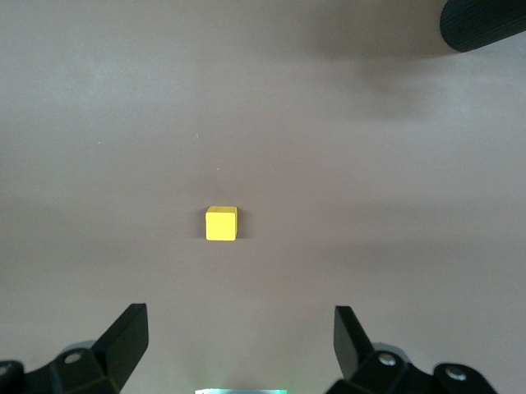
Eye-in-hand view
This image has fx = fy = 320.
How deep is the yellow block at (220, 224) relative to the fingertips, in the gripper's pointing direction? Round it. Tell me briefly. The yellow block at (220, 224) is 0.37 metres ahead.
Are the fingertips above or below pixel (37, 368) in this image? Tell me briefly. In the image, the fingertips are above pixel (37, 368).
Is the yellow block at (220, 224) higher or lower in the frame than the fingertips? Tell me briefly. In the frame, the yellow block at (220, 224) appears higher than the fingertips.
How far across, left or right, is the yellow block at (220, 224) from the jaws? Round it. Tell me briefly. Around 0.06 metres left.
